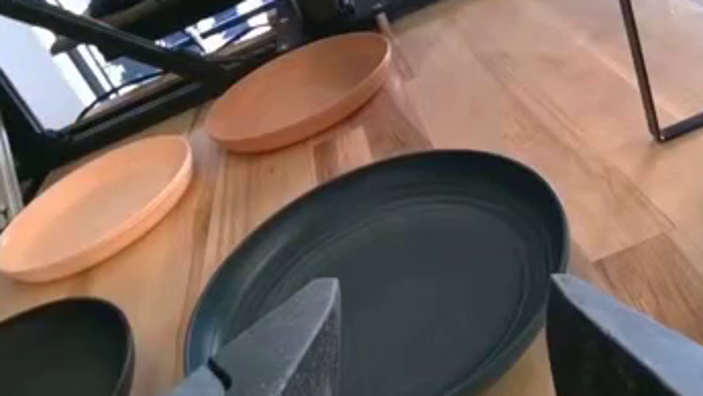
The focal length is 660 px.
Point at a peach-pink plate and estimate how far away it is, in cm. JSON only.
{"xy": [111, 201], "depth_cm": 60.5}
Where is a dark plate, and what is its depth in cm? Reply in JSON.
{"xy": [433, 229], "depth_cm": 37.0}
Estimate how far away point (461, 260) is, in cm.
34.2
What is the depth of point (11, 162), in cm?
69.5
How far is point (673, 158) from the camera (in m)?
0.358
